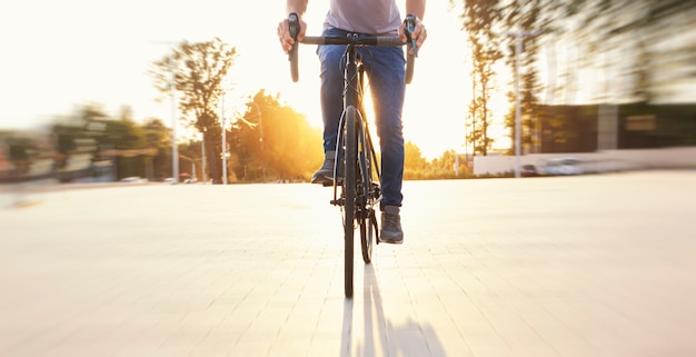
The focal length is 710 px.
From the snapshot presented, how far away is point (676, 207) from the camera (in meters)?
11.3

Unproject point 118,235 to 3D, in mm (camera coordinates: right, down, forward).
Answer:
(-2603, 643, 8016)

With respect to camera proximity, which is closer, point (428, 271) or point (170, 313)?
point (170, 313)

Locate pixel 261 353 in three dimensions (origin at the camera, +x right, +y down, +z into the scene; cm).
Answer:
(-37, 75, 305)

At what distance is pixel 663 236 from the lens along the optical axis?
720 centimetres

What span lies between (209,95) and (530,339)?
48936 mm

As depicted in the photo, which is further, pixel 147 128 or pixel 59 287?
pixel 147 128

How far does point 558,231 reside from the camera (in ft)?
25.0

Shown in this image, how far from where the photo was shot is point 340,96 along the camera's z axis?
15.0ft

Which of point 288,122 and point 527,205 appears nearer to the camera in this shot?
point 527,205

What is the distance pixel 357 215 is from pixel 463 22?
8.05 ft

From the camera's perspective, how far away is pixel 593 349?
9.92 feet

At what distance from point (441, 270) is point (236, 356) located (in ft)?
7.72

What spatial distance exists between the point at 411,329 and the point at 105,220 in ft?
25.7

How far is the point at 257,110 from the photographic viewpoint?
6731 cm

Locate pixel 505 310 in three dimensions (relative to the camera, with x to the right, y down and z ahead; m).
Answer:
(0.84, 0.70, 3.77)

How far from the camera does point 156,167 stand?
47375 mm

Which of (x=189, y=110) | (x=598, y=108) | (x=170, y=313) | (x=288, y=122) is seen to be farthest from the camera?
(x=288, y=122)

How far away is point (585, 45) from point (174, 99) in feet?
158

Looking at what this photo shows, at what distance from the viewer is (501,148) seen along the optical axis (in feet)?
7.48

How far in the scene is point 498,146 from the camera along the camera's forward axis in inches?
92.4

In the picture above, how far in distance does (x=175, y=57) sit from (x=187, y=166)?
35742mm

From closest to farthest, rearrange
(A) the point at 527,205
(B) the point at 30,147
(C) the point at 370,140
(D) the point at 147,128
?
1. (C) the point at 370,140
2. (A) the point at 527,205
3. (B) the point at 30,147
4. (D) the point at 147,128
